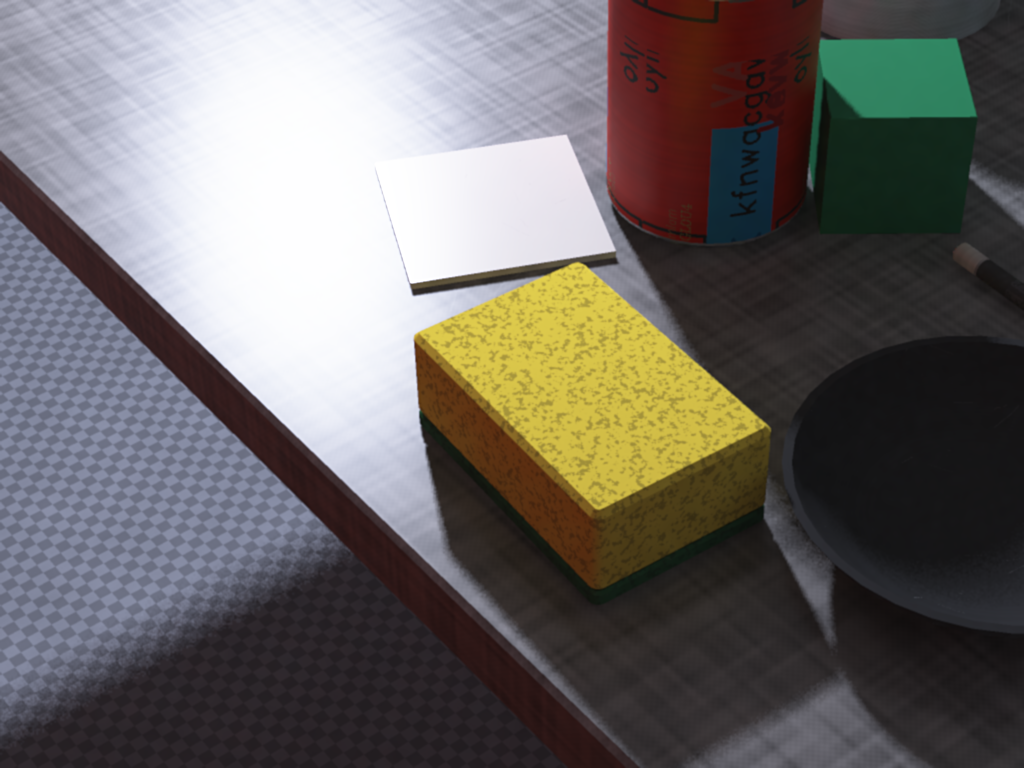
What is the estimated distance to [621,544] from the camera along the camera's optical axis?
24.06 inches

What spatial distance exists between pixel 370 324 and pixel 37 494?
3.615ft

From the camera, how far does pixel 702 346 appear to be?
712 mm

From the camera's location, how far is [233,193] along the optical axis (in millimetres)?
784

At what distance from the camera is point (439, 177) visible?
784mm

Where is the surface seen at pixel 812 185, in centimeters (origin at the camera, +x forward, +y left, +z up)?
(77.9, -11.2, 7.4)

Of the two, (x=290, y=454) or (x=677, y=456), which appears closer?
(x=677, y=456)

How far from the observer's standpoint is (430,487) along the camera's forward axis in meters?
0.664

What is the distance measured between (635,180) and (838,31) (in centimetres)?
15.9

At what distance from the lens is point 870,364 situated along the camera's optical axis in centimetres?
66.6

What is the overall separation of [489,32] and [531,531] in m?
0.294

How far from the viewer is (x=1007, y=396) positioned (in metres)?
0.671

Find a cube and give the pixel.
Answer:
(891, 136)

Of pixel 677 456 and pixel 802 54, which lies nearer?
pixel 677 456

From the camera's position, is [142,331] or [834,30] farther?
[834,30]

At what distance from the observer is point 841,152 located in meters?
0.732

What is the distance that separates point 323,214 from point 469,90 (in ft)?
0.316

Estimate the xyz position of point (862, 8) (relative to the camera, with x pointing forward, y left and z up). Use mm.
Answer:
(840, -141, 151)
